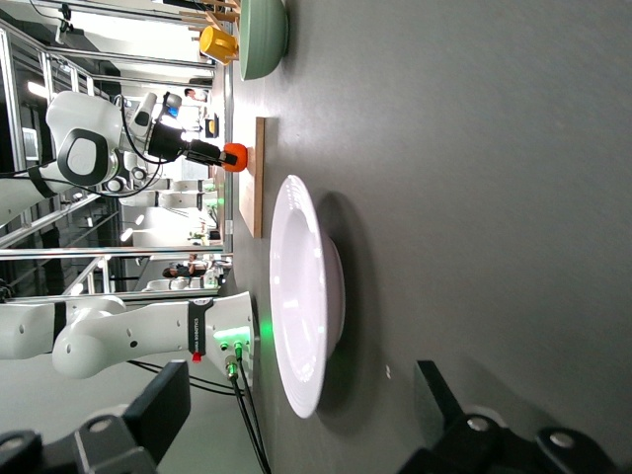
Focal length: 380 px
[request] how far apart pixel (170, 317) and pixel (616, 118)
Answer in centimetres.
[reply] 84
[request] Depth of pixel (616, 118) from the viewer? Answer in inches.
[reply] 4
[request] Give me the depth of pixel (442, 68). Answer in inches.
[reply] 7
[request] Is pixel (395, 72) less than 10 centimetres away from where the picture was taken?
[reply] no
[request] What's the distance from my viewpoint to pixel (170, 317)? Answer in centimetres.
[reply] 82
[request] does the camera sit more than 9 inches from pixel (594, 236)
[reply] no
